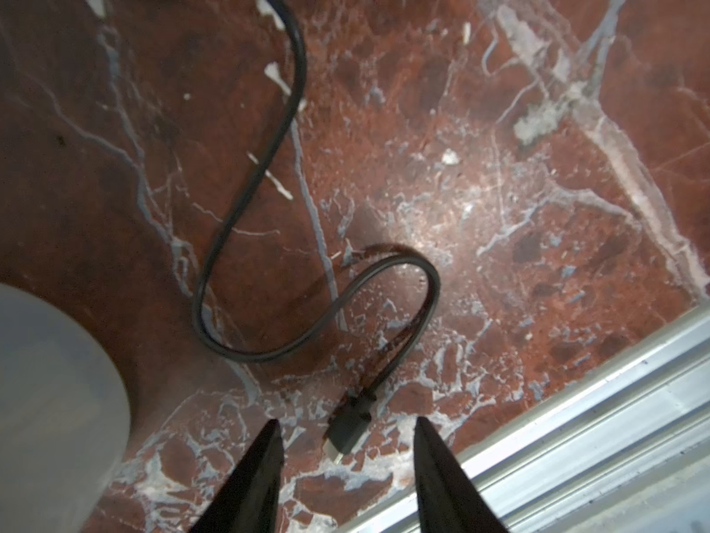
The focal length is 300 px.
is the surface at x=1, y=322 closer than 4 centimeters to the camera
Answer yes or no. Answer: No.
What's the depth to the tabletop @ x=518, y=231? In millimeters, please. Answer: 95 millimeters.
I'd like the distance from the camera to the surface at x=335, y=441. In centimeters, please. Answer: 10.7 centimeters.
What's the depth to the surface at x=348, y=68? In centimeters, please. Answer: 7.5 centimeters.
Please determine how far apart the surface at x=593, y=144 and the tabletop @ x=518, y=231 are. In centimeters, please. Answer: 3.0 centimeters.
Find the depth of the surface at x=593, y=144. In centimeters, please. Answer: 8.9 centimeters.
